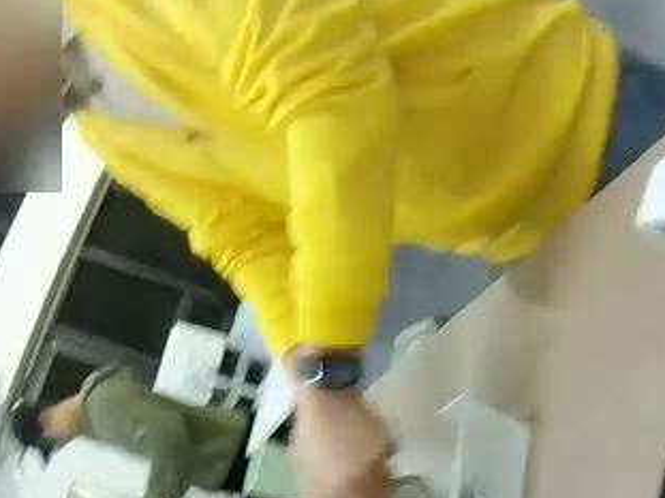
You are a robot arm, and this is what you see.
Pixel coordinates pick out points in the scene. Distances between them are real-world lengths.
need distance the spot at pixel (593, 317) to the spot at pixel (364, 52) ~31.9 cm
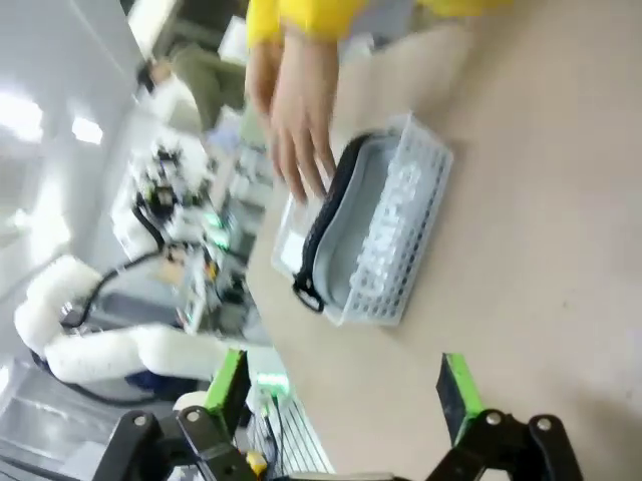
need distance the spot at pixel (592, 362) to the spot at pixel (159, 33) ~586.4 cm
